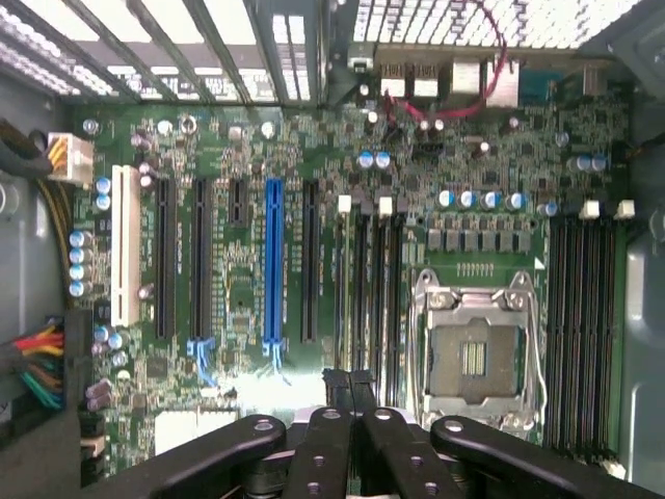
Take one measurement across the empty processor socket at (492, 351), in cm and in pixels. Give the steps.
Real size: about 6.7 cm
Opposite edges: (426, 357), (539, 347)
Apparent size = sqrt((539 - 426)^2 + (357 - 347)^2) = 113 px
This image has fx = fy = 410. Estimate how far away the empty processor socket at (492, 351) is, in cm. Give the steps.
Distance from the camera = focal length * real size / apparent size = 410 * 6.7 / 113 = 24.3 cm
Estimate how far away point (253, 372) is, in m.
0.237
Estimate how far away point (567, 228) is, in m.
0.235
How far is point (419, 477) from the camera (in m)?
0.077
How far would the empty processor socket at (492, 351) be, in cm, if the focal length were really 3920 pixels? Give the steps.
Distance from the camera = focal length * real size / apparent size = 3920 * 6.7 / 113 = 232.4 cm
